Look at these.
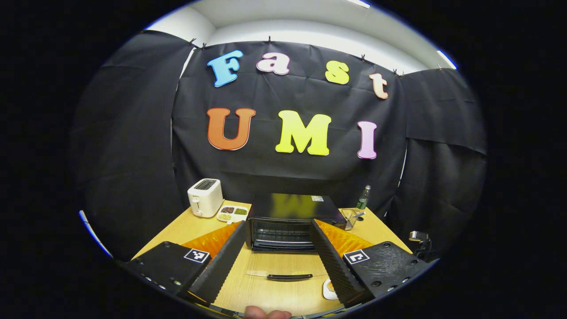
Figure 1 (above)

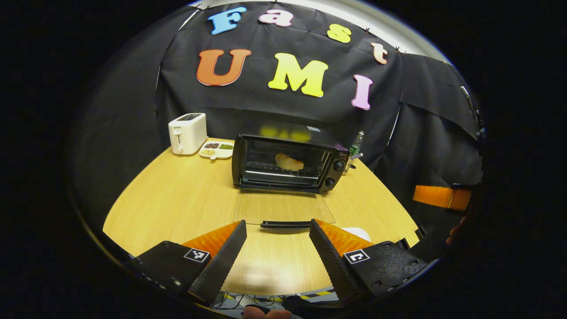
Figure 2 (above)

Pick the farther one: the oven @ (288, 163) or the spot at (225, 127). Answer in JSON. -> {"estimate": "spot at (225, 127)"}
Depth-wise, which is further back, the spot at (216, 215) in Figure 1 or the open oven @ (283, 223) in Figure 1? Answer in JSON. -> {"estimate": "spot at (216, 215) in Figure 1"}
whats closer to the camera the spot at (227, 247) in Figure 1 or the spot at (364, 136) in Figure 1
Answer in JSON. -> {"estimate": "spot at (227, 247) in Figure 1"}
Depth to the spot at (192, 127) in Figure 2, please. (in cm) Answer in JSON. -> {"estimate_cm": 46.4}
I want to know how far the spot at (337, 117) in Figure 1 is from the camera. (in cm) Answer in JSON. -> {"estimate_cm": 81.8}
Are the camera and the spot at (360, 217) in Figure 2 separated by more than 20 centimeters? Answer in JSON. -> {"estimate": true}
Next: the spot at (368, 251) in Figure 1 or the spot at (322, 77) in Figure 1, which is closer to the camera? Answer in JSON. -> {"estimate": "spot at (368, 251) in Figure 1"}
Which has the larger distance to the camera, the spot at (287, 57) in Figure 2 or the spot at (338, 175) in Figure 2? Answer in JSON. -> {"estimate": "spot at (287, 57) in Figure 2"}
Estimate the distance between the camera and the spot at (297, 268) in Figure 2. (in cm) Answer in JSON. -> {"estimate_cm": 22.0}
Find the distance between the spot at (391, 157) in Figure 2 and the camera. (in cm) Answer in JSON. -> {"estimate_cm": 85.8}
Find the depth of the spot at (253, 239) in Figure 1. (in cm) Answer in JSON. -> {"estimate_cm": 41.3}
